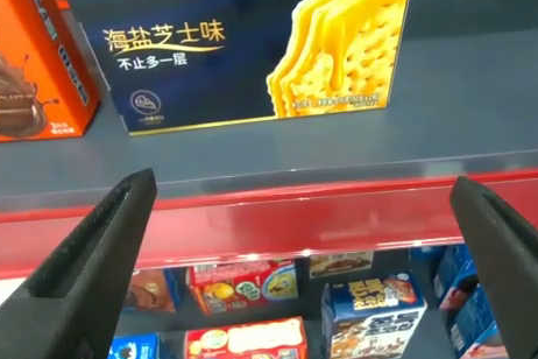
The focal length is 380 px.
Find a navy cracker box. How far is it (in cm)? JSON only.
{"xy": [214, 60], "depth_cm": 19.4}
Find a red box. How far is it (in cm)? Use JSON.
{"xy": [253, 350], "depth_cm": 44.4}
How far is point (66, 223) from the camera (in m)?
0.199
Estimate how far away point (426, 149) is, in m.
0.201
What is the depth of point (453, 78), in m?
0.240
